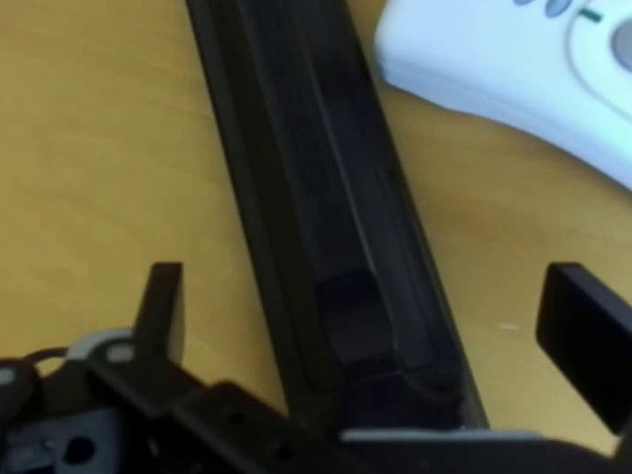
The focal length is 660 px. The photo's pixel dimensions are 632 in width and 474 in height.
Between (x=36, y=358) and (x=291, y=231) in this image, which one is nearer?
(x=291, y=231)

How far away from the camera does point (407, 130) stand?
0.21 m

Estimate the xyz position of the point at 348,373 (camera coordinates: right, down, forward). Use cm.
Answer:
(0.8, 3.4, 16.7)

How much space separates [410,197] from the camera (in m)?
0.19

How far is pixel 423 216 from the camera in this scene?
20.0cm

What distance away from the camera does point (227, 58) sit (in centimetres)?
19.2

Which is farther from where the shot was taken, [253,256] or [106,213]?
[106,213]

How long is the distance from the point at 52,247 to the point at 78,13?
3.37 inches

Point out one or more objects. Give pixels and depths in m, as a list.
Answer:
- remote (624, 64): 0.169 m

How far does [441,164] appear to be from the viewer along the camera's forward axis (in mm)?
203

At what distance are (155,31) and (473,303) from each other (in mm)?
136

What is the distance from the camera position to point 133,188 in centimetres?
20.9

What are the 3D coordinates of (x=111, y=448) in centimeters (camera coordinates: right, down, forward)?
(-3.6, 3.7, 11.4)

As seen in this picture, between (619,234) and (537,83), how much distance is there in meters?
0.05

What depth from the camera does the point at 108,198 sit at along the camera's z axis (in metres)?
0.21

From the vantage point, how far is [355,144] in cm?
18.3

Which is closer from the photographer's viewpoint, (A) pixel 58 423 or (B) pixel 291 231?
(A) pixel 58 423

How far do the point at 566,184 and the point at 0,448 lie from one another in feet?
0.54
